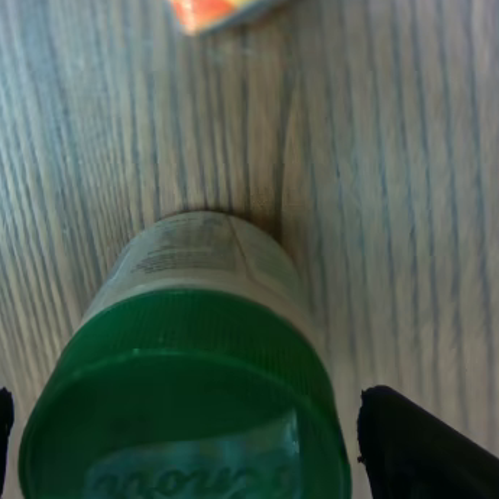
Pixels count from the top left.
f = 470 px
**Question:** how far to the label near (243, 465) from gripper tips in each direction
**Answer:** right 0.9 cm, down 0.3 cm and back 1.1 cm

